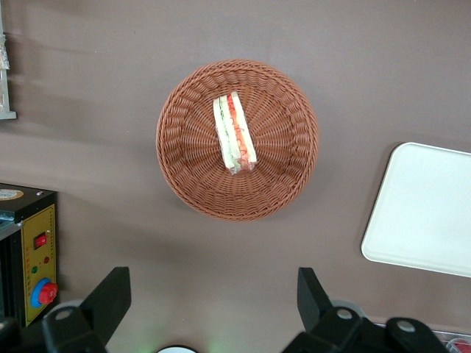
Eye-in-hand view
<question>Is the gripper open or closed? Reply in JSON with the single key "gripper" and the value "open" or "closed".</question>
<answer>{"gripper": "open"}</answer>
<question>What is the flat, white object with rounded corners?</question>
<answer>A white tray</answer>
<question>does the gripper's pointing line pass within 3 centimeters of the sandwich @ (235, 133)
(Y/N)</question>
<answer>N</answer>
<question>how much further does the gripper need to advance to be level with the basket @ (184, 184)
I need it in centimetres.</question>
<answer>About 39.2 centimeters</answer>
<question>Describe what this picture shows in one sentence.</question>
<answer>A gripper's black jaws are above a grey-brown surface holding a round woven basket with a wrapped sandwich in it, a white tray on the right, and a black-and-yellow device with red controls on the left.</answer>
<question>Should you shift left or right to be lined up with the basket @ (184, 184)?</question>
<answer>Left</answer>
